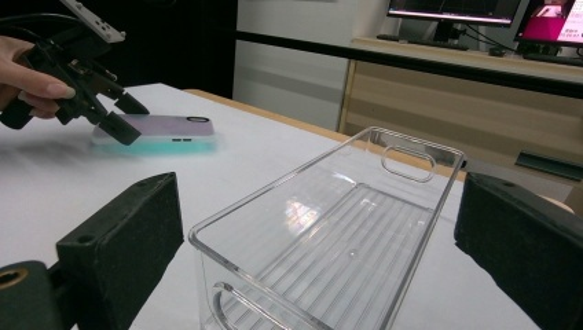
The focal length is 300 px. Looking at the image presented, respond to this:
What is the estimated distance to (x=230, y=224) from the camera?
0.556ft

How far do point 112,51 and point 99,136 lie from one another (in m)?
1.200

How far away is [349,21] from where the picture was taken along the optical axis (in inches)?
54.40

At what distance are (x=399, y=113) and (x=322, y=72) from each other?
0.445 meters

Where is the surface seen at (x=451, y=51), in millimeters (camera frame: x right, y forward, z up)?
(670, 1237, 471)

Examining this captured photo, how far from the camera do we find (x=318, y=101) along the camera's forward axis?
63.72 inches

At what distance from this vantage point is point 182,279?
0.208 m

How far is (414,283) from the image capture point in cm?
22.4

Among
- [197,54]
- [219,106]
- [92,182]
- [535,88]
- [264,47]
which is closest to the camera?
[92,182]

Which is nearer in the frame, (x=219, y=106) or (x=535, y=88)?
(x=219, y=106)

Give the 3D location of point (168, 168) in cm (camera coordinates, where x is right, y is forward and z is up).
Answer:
(-14.4, 35.1, -0.5)

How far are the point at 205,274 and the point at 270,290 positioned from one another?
0.124 feet

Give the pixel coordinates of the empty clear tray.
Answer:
(330, 227)

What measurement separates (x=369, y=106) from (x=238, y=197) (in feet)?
4.306

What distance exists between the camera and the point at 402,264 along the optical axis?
24.1 cm

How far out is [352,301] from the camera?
0.204 meters

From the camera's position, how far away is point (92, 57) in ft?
1.080

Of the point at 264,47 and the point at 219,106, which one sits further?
the point at 264,47
